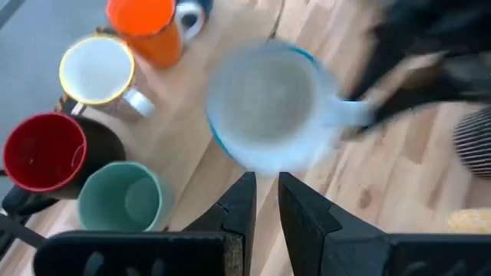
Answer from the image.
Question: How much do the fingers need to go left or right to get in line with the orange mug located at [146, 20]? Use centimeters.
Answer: 13.5 cm left

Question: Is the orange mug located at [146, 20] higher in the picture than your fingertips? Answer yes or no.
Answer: yes

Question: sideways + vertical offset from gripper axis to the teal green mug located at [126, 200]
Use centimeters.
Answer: 18.2 cm left and 14.6 cm down

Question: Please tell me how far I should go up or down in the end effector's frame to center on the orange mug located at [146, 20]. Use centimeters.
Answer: 9.0 cm up

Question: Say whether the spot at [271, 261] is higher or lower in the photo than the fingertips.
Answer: lower

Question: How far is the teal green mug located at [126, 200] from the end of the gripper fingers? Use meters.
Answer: about 0.310 m

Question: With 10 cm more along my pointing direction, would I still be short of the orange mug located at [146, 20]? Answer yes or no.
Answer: yes

